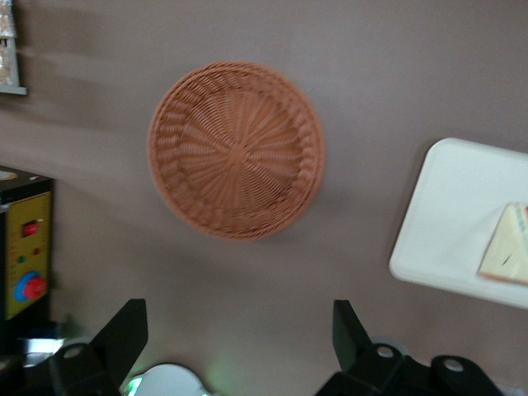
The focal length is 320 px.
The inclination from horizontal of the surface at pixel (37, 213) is 88 deg.
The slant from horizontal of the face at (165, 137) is 58 deg.
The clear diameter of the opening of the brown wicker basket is 27.5 cm.
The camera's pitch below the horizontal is 75 deg.
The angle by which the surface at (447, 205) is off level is 0 deg.
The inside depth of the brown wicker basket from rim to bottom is 4.8 cm.
